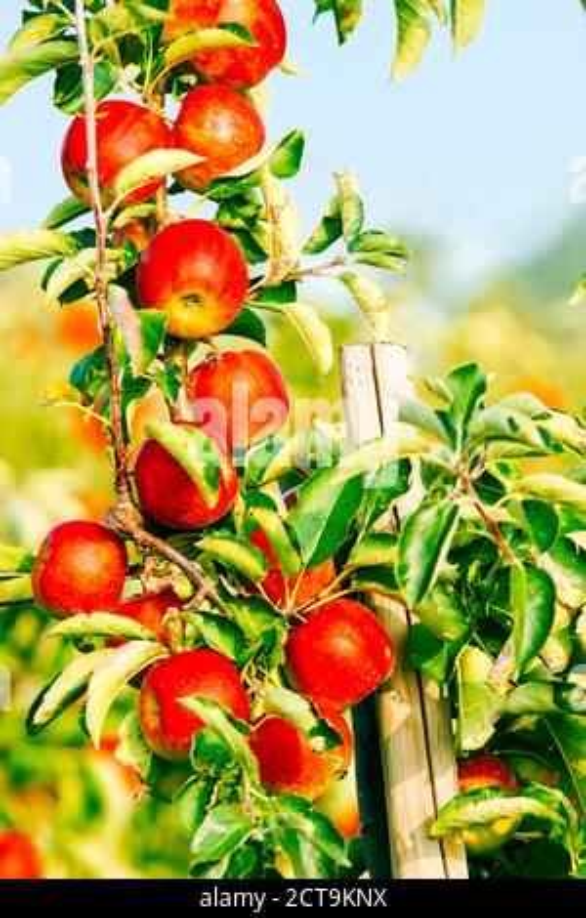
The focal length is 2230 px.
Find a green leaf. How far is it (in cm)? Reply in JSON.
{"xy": [489, 811], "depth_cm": 144.0}
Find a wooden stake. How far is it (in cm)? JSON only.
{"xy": [405, 688], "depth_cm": 150.2}
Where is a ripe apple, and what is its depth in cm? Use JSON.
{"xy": [194, 278], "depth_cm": 145.4}
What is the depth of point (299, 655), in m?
1.429
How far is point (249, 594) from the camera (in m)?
1.445
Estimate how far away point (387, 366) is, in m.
1.580
